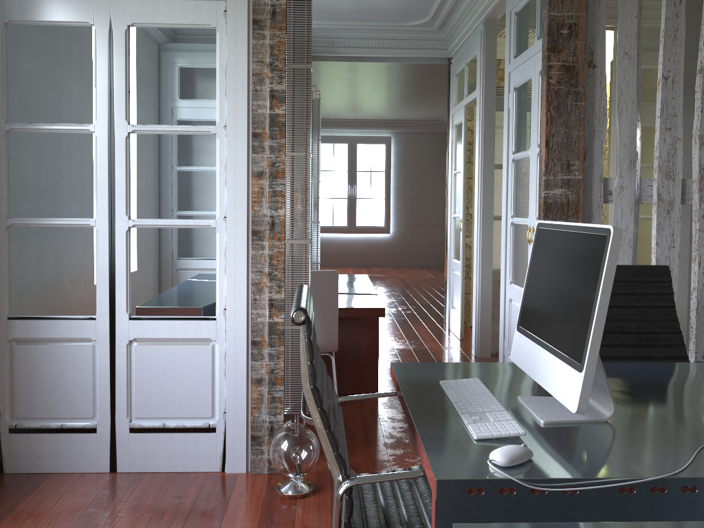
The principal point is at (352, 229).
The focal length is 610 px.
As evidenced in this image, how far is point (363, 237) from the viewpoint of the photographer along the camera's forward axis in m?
12.5

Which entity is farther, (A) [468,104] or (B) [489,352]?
(A) [468,104]

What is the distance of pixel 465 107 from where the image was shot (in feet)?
18.6

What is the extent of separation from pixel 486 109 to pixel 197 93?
9.43ft

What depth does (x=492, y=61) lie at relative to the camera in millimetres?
4983

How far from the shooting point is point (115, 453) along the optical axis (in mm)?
2832

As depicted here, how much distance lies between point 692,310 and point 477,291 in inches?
90.5

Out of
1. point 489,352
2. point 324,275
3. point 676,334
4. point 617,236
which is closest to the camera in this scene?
point 617,236

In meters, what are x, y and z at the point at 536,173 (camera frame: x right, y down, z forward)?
(1.11, -0.34, 3.65)

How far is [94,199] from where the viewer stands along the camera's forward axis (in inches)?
110

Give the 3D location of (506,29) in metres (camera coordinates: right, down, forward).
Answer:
(1.08, -1.41, 4.26)

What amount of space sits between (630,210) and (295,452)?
1.85 metres

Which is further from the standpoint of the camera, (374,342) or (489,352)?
(489,352)

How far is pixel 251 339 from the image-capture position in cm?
284

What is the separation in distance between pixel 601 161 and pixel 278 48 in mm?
1562

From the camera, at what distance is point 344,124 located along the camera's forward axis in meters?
12.3

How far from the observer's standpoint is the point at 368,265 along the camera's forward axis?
12561 millimetres

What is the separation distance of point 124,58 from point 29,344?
4.54 ft

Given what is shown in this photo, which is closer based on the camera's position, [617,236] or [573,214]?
[617,236]

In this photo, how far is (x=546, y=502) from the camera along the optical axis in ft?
3.85

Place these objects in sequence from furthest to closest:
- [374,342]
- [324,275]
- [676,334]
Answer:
[374,342] > [324,275] > [676,334]

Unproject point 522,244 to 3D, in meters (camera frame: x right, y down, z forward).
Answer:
(1.11, 0.09, 3.96)

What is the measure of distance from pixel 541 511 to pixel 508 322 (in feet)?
10.2
